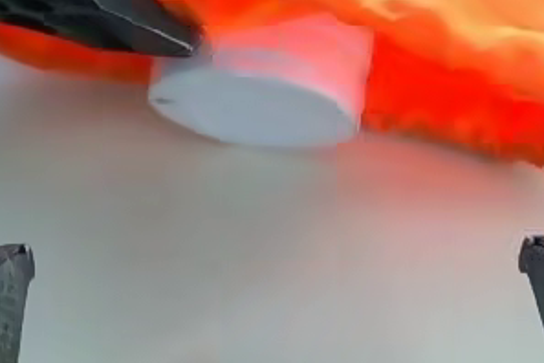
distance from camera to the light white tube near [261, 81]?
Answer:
5 inches
